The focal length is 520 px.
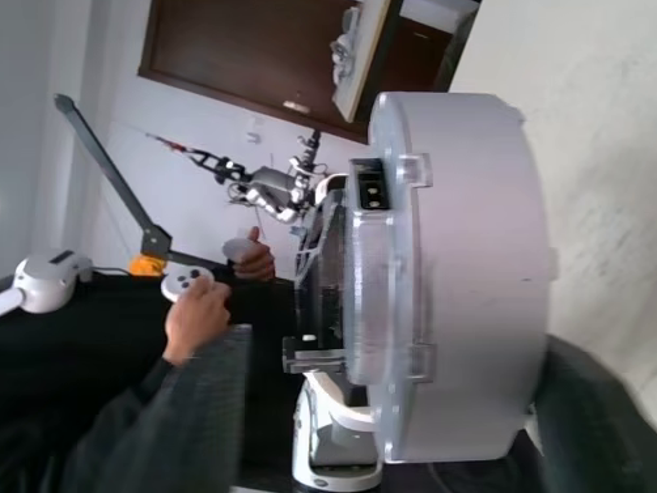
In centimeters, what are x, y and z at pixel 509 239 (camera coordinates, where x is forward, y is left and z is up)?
(8.5, -3.0, 0.1)

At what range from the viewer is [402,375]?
0.087m

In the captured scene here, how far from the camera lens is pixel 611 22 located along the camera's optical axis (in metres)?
0.339

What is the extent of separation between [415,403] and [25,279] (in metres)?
0.763

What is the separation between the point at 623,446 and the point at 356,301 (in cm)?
4.7

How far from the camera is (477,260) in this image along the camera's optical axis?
0.278 feet

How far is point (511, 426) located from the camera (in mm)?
90

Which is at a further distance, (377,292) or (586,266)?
(586,266)

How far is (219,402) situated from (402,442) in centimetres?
3.5

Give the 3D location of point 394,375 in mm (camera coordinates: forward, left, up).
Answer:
(90, -12, -23)

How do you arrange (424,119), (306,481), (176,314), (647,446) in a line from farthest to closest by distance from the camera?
(176,314) > (306,481) > (424,119) > (647,446)

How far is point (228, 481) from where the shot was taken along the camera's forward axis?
0.274 feet

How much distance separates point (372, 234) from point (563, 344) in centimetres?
3.7

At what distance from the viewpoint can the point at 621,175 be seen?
0.947 ft

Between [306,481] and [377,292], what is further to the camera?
[306,481]

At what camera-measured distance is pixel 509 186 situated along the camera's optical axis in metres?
0.089

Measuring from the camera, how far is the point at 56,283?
2.362 feet

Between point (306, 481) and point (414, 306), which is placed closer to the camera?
point (414, 306)

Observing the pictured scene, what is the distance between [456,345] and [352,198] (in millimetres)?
35

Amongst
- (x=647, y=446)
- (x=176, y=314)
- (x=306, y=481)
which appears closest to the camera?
(x=647, y=446)

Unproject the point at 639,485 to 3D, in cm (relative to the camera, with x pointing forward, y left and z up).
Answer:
(6.6, -4.0, -3.1)

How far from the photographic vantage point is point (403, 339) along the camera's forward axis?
8.5cm

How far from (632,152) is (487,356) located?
252mm
